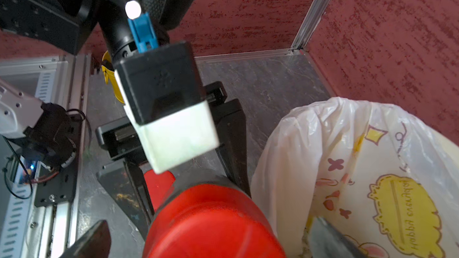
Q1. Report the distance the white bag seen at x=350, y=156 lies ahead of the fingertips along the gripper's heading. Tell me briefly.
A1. 0.170 m or so.

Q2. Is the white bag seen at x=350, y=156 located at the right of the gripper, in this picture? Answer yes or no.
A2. Yes.

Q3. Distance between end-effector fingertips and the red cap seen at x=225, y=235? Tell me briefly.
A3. 0.016 m in a straight line.

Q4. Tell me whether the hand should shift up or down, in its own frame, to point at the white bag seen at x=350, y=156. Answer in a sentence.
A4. It's down.

